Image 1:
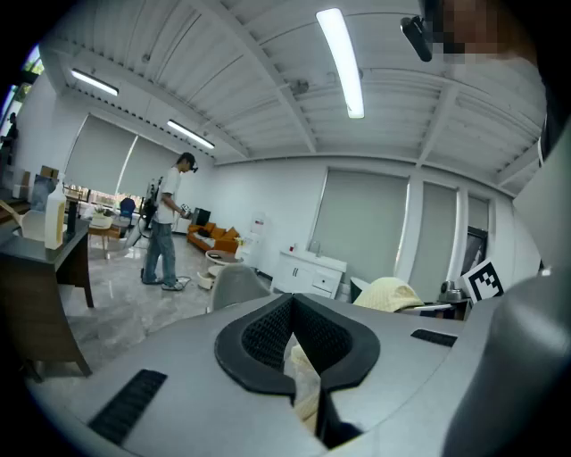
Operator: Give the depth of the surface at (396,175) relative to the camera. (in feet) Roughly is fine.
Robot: The depth is 7 ft.
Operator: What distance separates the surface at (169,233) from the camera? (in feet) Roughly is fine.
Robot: That's 4 ft.
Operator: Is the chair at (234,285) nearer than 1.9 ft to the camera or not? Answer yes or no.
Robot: No
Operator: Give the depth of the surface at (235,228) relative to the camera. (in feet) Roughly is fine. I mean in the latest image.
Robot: 11 ft, roughly.
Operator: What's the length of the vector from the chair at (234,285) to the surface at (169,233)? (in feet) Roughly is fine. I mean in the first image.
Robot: It comes to 4 ft.
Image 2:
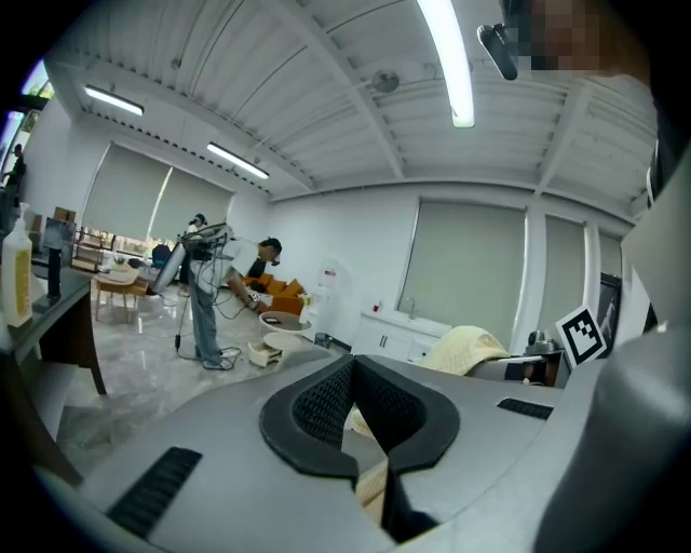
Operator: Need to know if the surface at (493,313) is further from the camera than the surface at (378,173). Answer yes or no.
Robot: No
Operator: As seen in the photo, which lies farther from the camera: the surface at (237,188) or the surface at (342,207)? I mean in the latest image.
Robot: The surface at (237,188) is the more distant one.
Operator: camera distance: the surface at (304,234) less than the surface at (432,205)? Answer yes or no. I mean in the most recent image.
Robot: No
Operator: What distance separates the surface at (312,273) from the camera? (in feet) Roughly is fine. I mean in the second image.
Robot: Looks like 10 ft.
